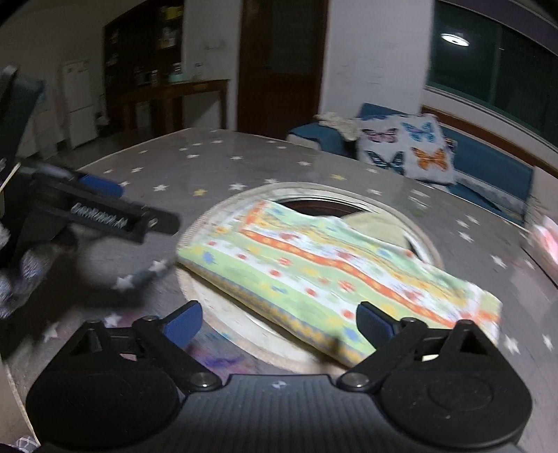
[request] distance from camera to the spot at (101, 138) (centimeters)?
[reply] 323.6 cm from the camera.
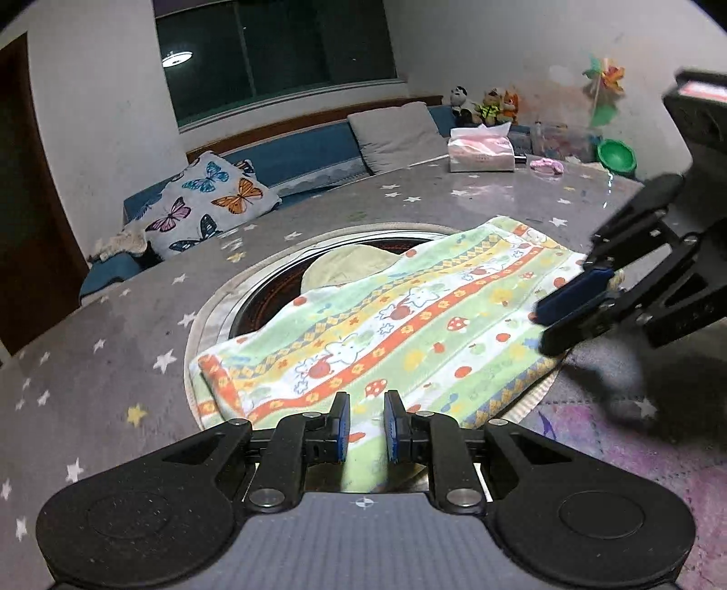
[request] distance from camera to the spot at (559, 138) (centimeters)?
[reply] 148.6 cm from the camera.
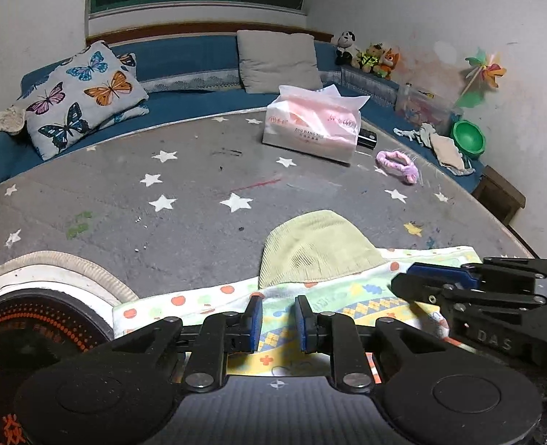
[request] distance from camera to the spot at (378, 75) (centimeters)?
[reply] 170.9 cm from the camera.
